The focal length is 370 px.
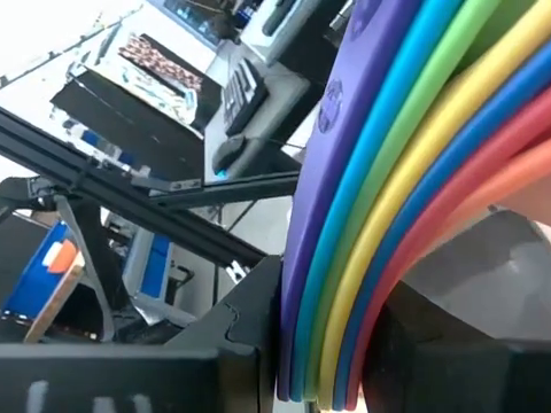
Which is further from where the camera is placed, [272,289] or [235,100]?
[235,100]

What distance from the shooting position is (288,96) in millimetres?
803

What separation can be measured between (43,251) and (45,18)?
274.7cm

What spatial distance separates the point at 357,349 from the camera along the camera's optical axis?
76 mm

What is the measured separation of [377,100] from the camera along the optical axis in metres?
0.054

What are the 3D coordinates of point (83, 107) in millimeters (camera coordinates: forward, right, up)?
(3253, -1695, 876)

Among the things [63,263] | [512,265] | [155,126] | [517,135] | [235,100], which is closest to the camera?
[517,135]

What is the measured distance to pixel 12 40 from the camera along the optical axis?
3.471m

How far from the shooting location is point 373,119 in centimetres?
5.5

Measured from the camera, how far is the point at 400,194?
59 millimetres

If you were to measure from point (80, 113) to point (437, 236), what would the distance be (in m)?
3.726

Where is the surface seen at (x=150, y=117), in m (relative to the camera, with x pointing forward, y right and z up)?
(3.453, -1.161, 0.830)

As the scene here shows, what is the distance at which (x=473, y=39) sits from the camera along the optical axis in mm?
49

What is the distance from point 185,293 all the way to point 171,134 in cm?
144.0

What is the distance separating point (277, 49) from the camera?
2.526 feet

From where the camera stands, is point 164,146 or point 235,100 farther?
point 164,146
